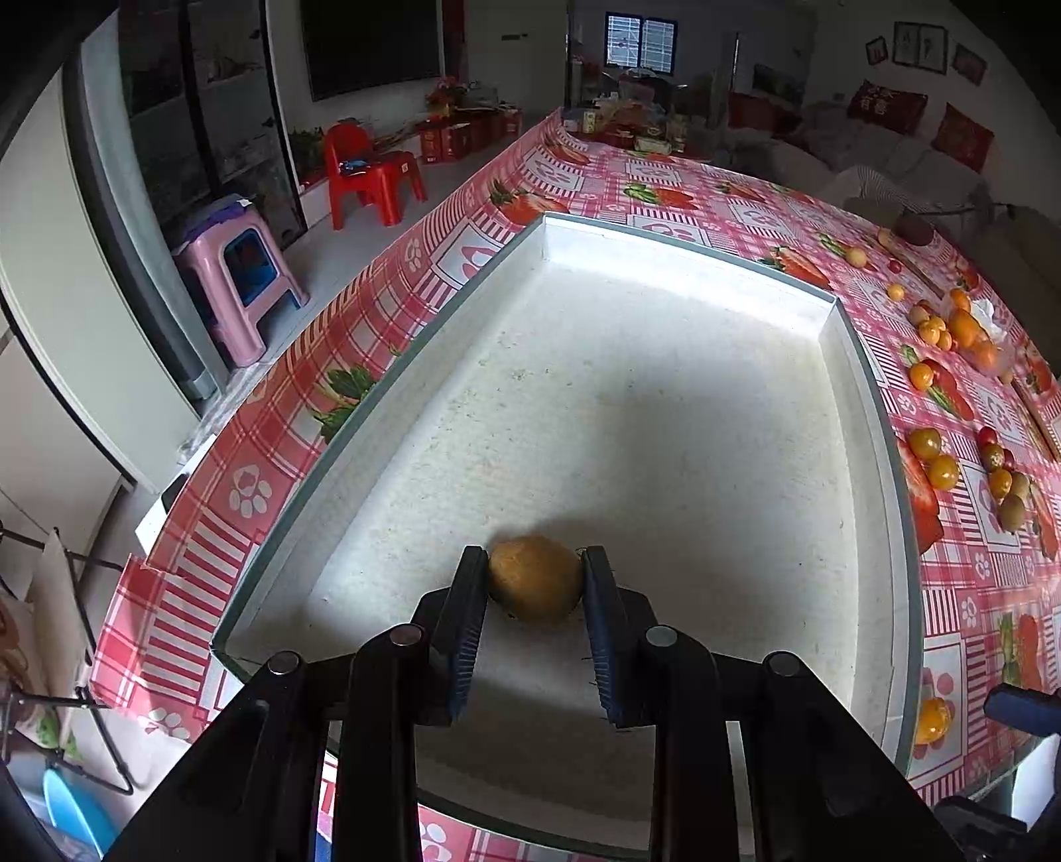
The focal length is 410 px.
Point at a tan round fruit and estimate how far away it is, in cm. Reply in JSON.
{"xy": [536, 579], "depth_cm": 10.6}
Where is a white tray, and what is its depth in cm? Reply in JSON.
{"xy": [672, 405], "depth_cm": 17.8}
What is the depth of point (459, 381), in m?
0.186
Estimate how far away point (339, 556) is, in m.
0.132
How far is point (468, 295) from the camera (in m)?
0.180
